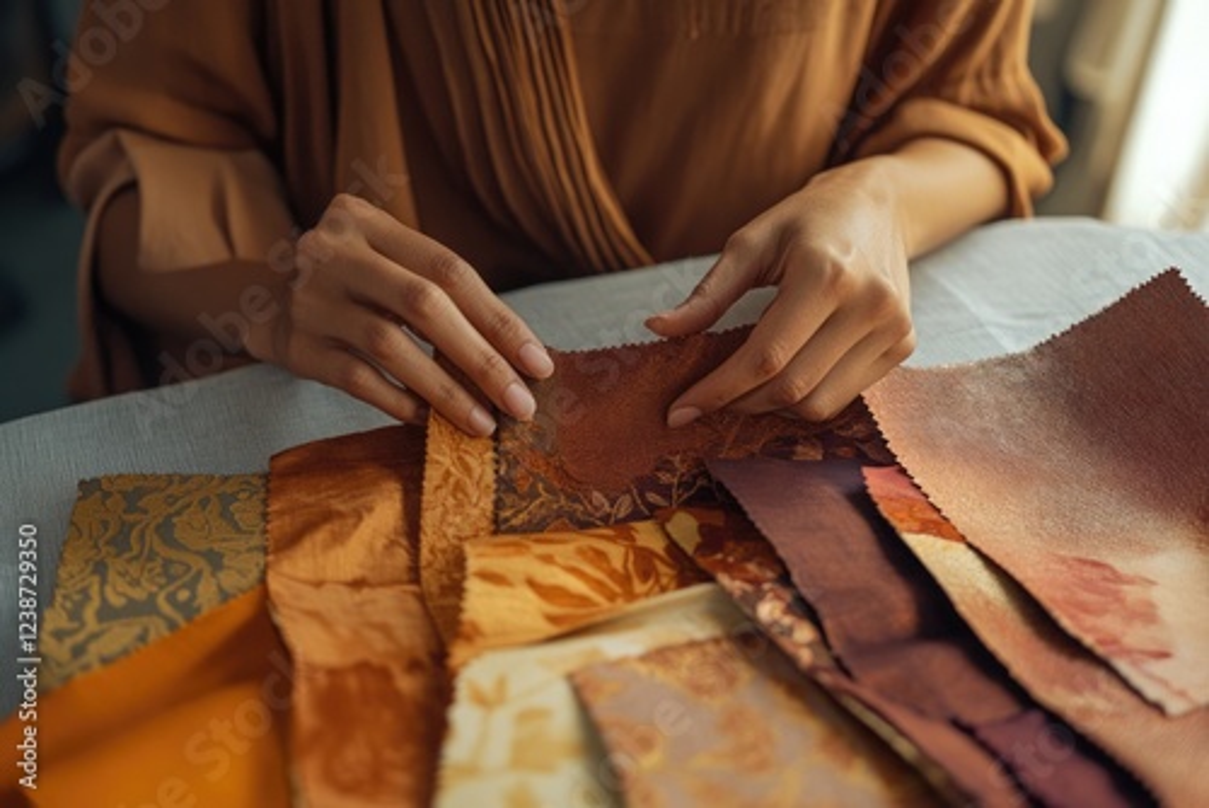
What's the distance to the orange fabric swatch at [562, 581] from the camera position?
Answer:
It's roughly 88.3 centimetres from the lens.
